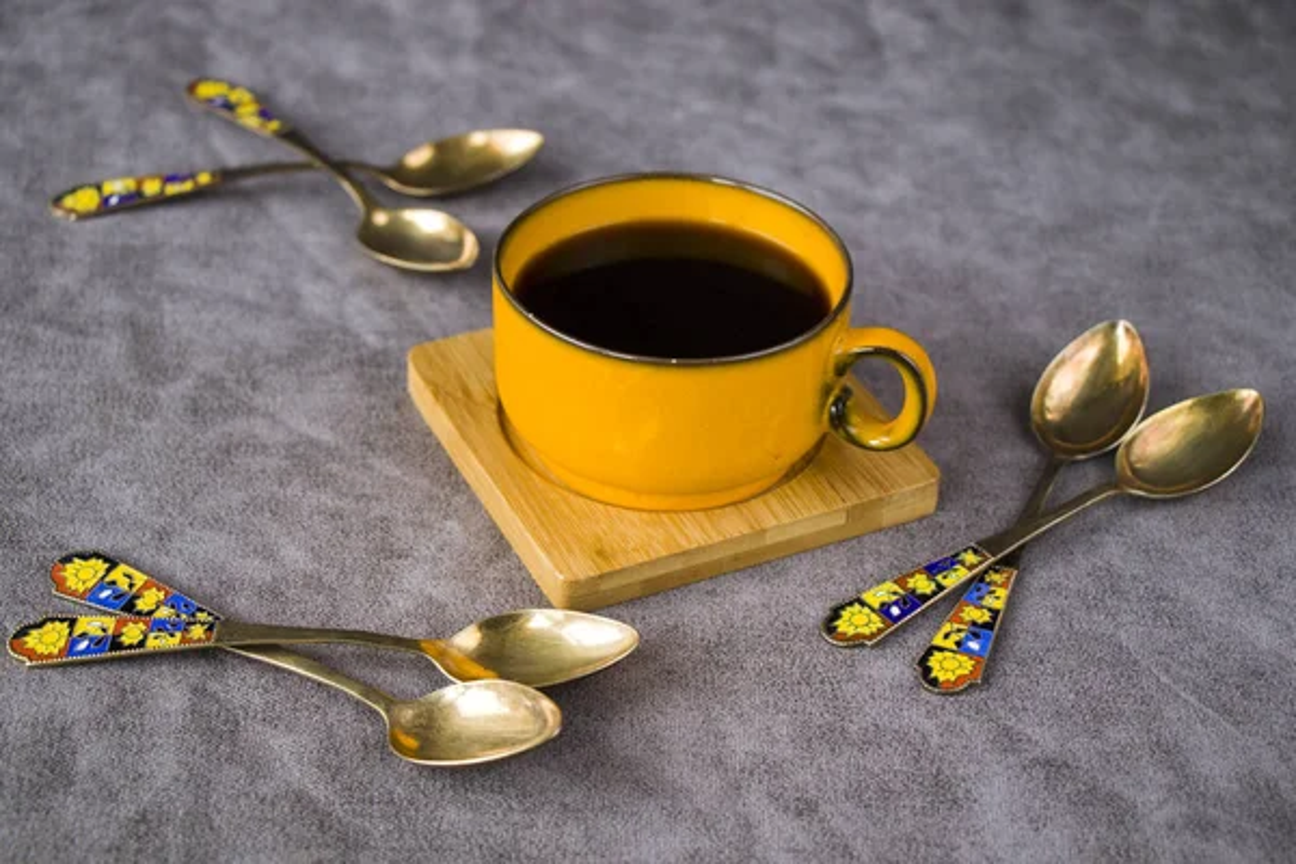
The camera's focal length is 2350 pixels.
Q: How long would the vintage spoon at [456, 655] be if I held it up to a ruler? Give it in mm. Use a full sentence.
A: End to end, the vintage spoon at [456, 655] spans about 133 mm.
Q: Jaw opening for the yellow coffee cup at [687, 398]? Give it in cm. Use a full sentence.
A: The real width of the yellow coffee cup at [687, 398] is roughly 9.8 cm.
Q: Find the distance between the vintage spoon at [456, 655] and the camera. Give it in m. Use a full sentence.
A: The distance from the camera to the vintage spoon at [456, 655] is 0.508 m.
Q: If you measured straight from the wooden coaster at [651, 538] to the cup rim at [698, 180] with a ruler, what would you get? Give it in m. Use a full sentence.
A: Measured in 3D, the distance from the wooden coaster at [651, 538] to the cup rim at [698, 180] is 0.091 m.
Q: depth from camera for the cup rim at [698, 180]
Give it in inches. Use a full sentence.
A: The cup rim at [698, 180] is at a depth of 22.2 in.
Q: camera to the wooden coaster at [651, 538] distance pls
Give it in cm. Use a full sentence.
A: The camera is separated from the wooden coaster at [651, 538] by 53.1 cm.
